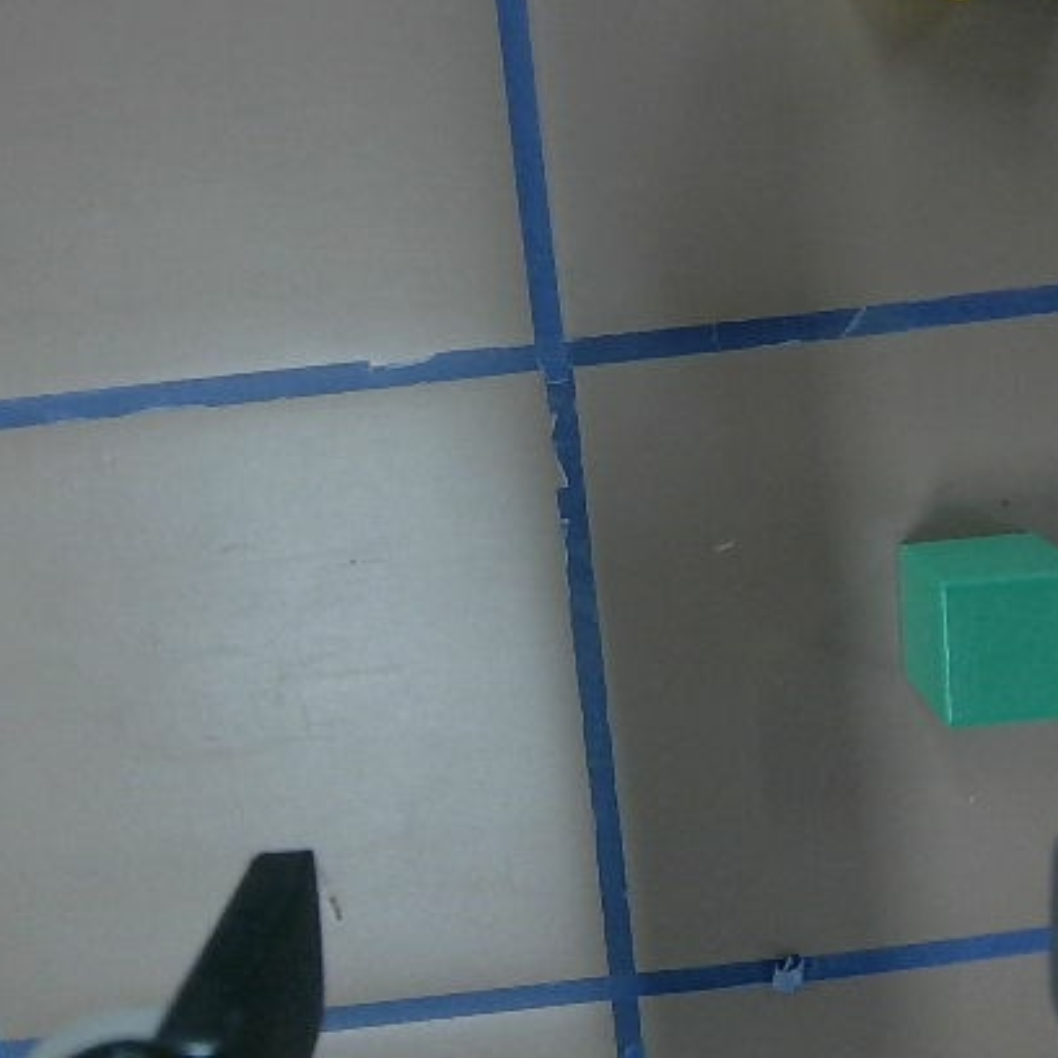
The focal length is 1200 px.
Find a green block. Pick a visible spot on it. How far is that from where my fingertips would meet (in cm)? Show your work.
Where the fingertips would meet: pixel (675, 871), depth ~ 16.0 cm
Green block: pixel (999, 605), depth ~ 37.8 cm
Ahead = object depth - fingertip depth = 37.8 - 16.0 = 21.8 cm
Right of the fingertips ~ 11.9 cm
Down from the fingertips ~ -0.5 cm
Straight-line distance = sqrt(ahead**2 + right**2 + down**2) = sqrt(21.8**2 + 11.9**2 + (-0.5)**2) = 24.8 cm
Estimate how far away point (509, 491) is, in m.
0.42
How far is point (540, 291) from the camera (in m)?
0.41
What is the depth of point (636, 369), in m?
0.41
